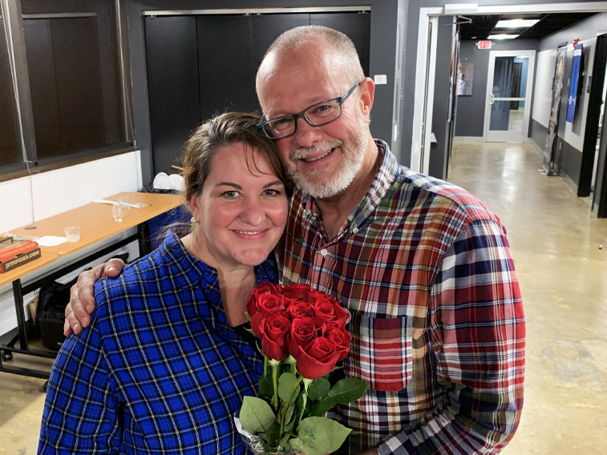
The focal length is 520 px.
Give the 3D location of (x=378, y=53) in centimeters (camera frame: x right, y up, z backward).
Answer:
(73, 170, -507)

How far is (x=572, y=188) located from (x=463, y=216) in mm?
8833

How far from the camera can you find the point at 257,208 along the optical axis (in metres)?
1.21

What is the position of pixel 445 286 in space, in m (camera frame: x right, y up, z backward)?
(0.32, -0.13, -1.16)

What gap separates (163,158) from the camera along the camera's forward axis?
586 centimetres

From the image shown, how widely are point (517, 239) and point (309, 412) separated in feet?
19.4

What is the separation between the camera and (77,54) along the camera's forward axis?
191 inches

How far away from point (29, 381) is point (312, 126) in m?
3.01

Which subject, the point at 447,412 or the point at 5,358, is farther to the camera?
the point at 5,358

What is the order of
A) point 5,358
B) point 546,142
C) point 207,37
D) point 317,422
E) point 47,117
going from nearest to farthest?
1. point 317,422
2. point 5,358
3. point 47,117
4. point 207,37
5. point 546,142

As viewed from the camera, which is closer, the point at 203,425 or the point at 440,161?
the point at 203,425

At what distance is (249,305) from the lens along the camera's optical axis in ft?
3.23

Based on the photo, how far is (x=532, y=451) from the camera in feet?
9.21

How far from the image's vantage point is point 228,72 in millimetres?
5473

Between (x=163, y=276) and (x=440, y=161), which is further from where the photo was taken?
(x=440, y=161)

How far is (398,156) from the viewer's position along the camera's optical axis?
19.1 ft

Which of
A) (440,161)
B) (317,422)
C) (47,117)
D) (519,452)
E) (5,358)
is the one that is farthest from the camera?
(440,161)

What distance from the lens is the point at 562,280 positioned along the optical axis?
5063mm

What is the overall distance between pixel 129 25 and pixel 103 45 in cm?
45

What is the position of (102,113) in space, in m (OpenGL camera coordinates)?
(-2.06, 1.17, -5.31)

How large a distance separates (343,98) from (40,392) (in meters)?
2.93

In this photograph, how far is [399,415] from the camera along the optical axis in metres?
1.24

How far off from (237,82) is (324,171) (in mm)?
4447
